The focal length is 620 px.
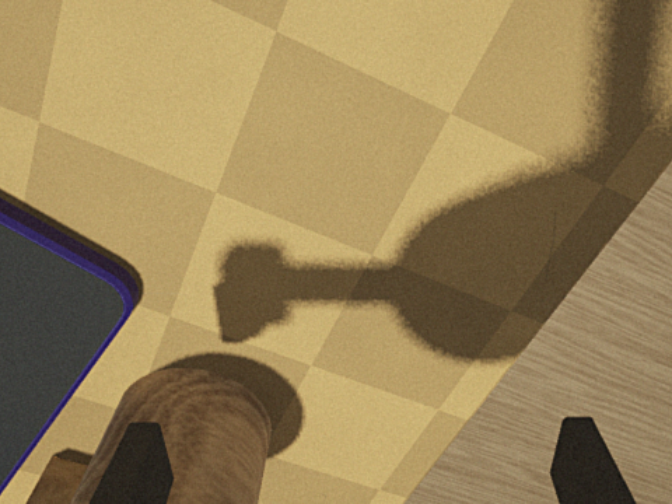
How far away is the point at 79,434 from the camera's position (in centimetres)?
22.0

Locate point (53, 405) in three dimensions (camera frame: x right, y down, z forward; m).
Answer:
(-0.088, 0.048, 0.201)

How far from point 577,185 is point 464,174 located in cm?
3.0

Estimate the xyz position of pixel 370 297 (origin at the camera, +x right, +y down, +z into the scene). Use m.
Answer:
(0.010, 0.013, 0.182)

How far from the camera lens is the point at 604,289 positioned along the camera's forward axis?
100.0cm

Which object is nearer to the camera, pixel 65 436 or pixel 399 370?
pixel 399 370

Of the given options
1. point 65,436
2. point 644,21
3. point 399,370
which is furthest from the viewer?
point 65,436

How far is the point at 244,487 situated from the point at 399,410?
5.6cm

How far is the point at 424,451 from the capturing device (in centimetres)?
21.5

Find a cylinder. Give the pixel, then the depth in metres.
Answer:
(196, 433), 0.180 metres

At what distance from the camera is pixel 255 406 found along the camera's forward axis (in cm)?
20.3

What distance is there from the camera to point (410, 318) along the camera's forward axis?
0.185 meters

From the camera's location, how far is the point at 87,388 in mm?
208

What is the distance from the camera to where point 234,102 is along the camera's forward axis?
15.3cm

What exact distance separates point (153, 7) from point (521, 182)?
98 millimetres

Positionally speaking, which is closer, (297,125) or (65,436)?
(297,125)

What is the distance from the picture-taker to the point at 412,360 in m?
0.194

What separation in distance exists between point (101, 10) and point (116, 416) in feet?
0.380
